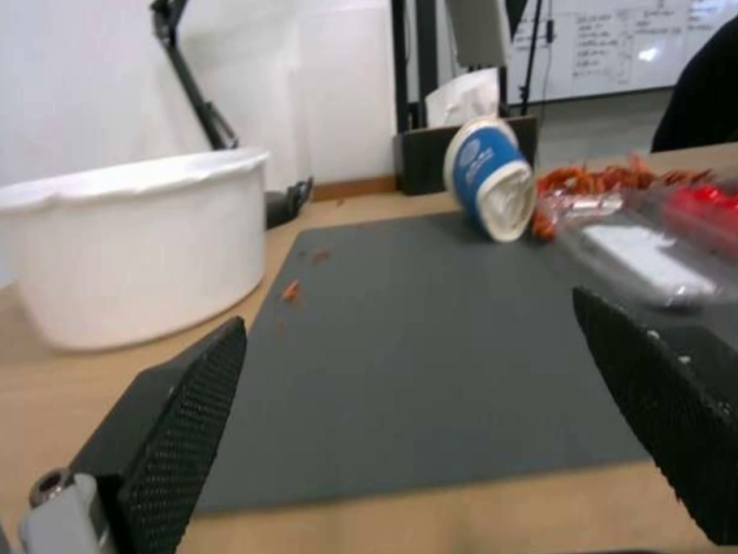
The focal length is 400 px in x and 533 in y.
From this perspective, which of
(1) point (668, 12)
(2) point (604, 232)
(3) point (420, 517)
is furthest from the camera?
(1) point (668, 12)

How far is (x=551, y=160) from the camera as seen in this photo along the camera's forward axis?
2.719 metres

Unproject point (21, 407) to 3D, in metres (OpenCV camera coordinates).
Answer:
(-0.228, 0.064, 0.258)

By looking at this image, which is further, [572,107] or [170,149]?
[572,107]

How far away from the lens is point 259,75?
2.339ft

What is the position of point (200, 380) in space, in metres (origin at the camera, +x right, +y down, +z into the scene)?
(-0.040, 0.018, 0.093)

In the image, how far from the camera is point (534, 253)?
1.191 feet

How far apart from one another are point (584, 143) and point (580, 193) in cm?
268.8

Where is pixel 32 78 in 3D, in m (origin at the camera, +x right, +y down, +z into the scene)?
(-0.596, -0.265, 0.700)

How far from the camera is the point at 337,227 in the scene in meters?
0.537

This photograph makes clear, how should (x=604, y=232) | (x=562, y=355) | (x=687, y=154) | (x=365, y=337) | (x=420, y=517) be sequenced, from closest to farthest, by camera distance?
(x=420, y=517) < (x=562, y=355) < (x=365, y=337) < (x=604, y=232) < (x=687, y=154)

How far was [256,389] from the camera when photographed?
0.237 metres

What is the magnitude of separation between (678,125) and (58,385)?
216.7 cm

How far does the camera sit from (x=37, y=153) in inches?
28.74

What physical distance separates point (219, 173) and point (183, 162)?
0.665 feet

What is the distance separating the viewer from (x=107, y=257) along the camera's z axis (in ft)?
0.903

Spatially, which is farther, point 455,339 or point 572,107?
point 572,107

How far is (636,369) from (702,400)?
19 mm

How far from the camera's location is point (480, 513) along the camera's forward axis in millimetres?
149

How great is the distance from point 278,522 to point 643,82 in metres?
3.122

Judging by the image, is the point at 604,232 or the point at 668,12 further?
the point at 668,12

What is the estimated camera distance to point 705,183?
386mm

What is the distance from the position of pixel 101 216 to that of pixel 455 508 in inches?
10.15
